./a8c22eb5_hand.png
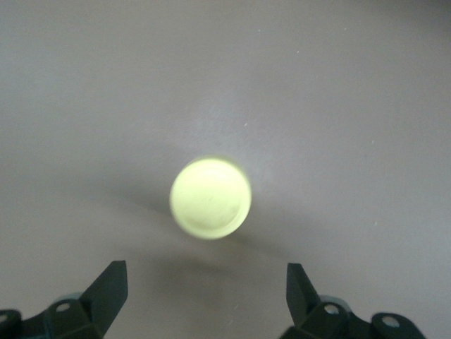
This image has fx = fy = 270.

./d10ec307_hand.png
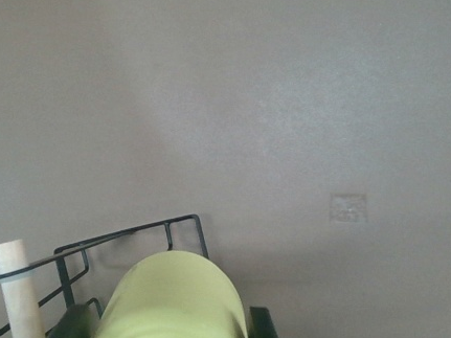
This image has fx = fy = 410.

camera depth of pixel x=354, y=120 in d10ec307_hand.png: 339 millimetres.
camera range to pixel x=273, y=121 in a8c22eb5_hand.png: 276 millimetres.
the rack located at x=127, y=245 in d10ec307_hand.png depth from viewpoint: 351 millimetres.
